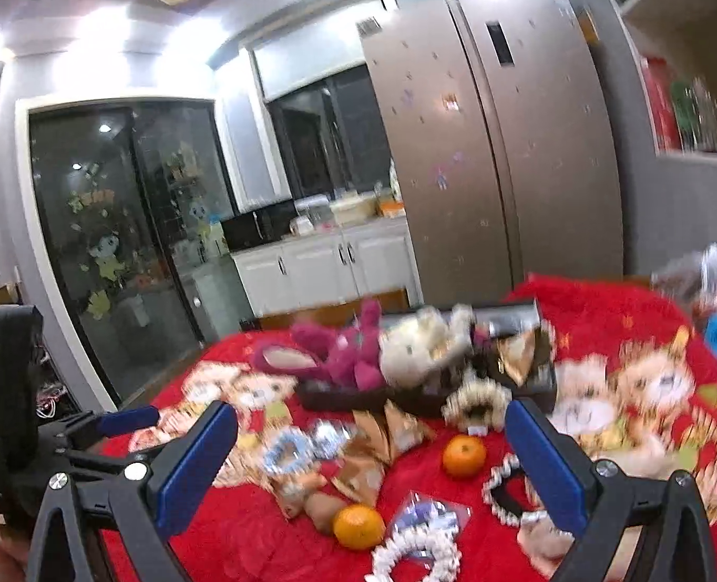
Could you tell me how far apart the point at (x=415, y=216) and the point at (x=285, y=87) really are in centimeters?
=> 161 cm
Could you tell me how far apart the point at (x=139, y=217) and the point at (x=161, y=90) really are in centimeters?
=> 95 cm
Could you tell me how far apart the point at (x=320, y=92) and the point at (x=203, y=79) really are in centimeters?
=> 102 cm
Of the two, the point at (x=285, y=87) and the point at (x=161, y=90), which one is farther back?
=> the point at (x=285, y=87)
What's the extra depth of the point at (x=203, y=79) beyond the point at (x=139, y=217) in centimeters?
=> 36 cm
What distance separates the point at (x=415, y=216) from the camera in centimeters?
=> 127 cm
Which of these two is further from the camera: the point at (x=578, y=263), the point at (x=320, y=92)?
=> the point at (x=320, y=92)
